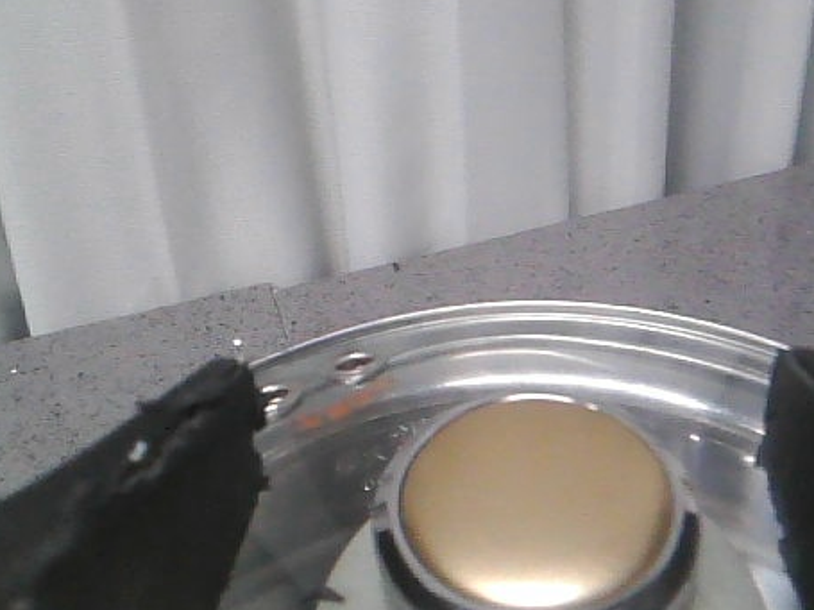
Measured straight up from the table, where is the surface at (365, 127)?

It's 8.9 cm up.

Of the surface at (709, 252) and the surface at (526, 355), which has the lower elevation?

The surface at (709, 252) is lower.

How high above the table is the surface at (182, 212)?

Its height is 5.7 cm.

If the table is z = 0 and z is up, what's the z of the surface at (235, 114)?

Its height is 10.7 cm.

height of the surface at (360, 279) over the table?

Its height is 0.0 cm.

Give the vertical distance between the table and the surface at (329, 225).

Its height is 2.2 cm.

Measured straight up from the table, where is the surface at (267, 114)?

Its height is 10.3 cm.

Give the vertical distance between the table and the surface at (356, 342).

It's 14.2 cm up.

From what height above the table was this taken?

It's 29.3 cm up.

